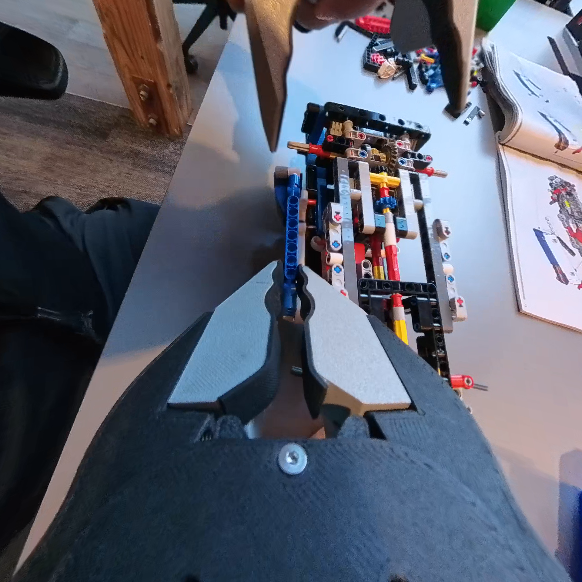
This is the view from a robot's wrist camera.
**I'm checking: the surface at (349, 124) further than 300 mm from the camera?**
No

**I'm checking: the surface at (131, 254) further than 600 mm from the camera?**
No

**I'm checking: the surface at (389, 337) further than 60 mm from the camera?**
Yes

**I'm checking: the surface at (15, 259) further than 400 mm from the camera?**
No

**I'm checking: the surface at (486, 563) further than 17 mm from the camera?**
Yes

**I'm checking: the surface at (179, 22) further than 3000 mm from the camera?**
No

